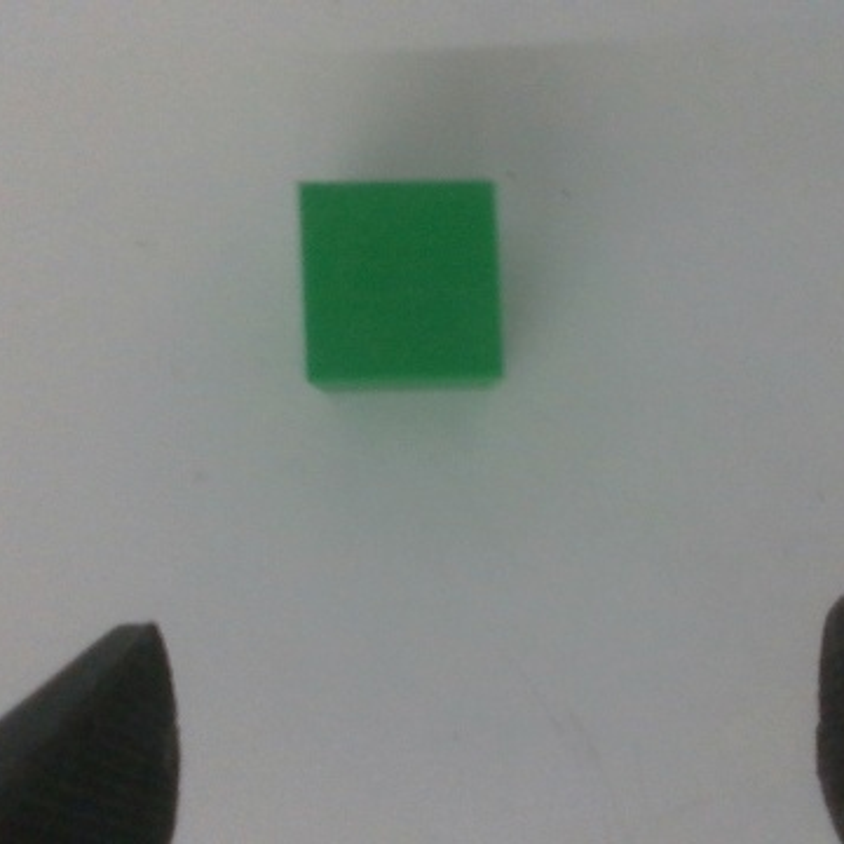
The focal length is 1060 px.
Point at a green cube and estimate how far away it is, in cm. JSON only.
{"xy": [402, 235], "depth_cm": 26.4}
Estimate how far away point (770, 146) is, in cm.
31.9
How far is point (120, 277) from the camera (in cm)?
30.9
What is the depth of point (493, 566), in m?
0.31
